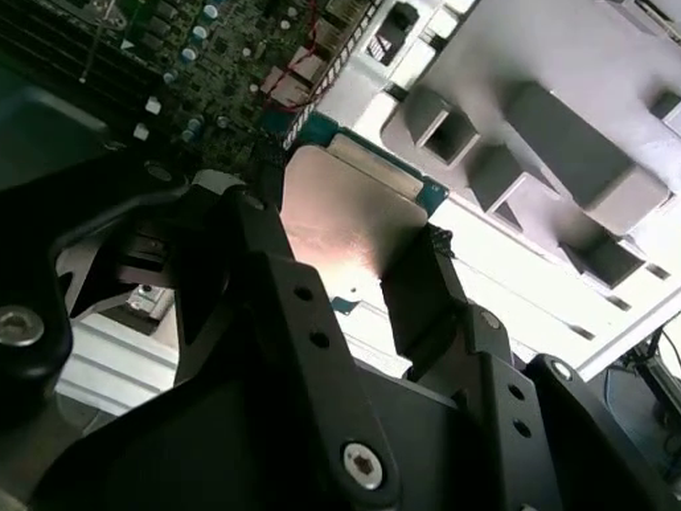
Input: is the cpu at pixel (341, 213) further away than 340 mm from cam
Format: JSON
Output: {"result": false}
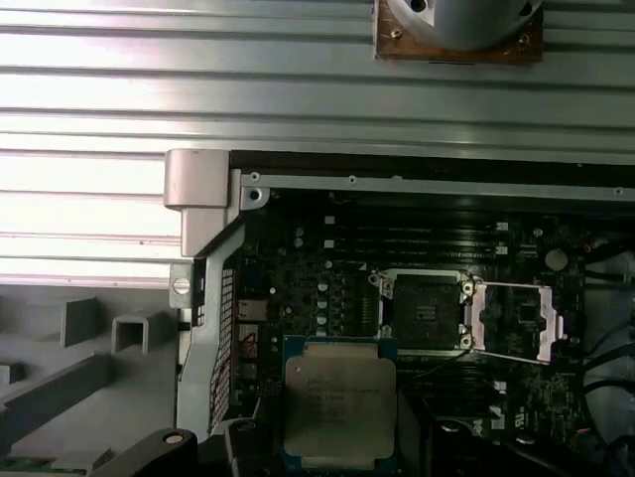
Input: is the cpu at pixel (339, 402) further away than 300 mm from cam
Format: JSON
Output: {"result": false}
